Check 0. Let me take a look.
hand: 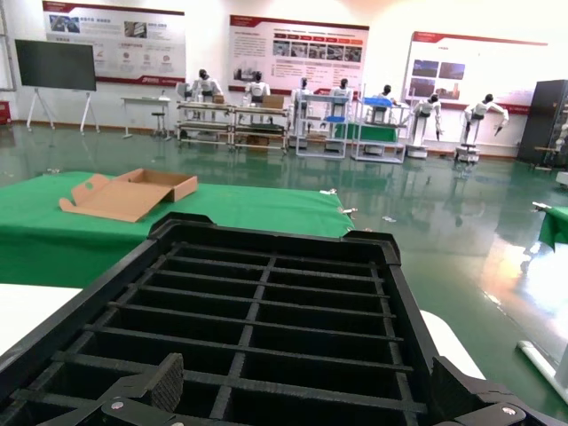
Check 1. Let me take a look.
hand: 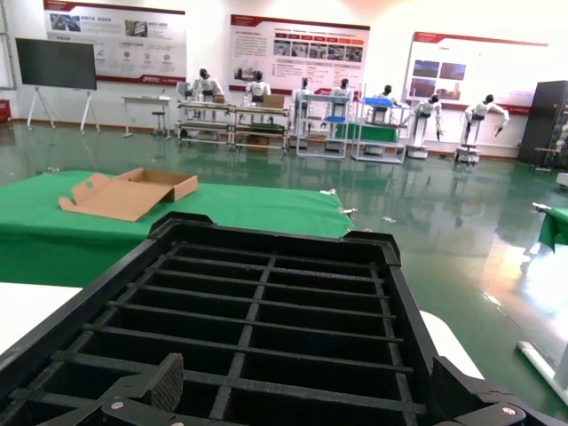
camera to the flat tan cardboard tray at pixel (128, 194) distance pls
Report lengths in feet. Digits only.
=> 3.7
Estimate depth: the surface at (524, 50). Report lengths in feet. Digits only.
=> 23.7
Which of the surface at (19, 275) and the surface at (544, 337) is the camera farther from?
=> surface at (544, 337)
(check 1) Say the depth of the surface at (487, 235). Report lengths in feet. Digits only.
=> 12.5
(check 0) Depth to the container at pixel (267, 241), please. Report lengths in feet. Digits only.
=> 1.7
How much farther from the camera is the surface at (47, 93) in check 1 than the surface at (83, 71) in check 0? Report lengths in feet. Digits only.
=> 3.1
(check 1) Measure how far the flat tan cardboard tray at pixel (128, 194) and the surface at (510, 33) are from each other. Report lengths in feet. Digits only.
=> 28.9
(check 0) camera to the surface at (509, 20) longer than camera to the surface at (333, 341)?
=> yep
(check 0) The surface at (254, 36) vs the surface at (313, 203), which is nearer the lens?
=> surface at (313, 203)
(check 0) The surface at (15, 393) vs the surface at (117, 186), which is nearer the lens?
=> surface at (15, 393)
